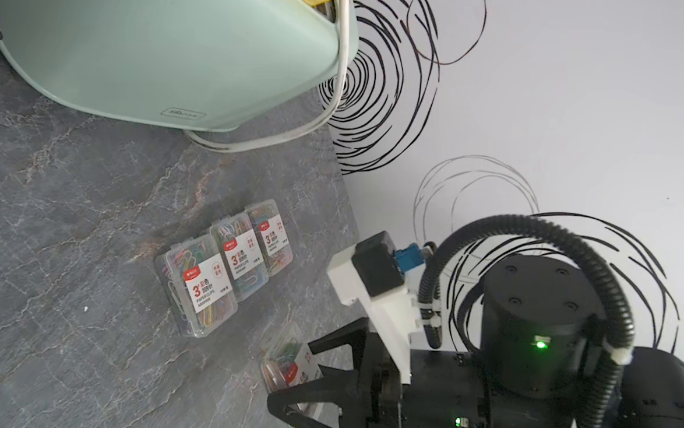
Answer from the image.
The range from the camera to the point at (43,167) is 23.7 cm.
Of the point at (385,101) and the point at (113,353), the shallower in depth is the point at (113,353).
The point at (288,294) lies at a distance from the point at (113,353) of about 22.0 cm.
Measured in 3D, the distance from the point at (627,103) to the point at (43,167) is 67.6 cm.
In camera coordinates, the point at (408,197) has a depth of 69.8 cm.
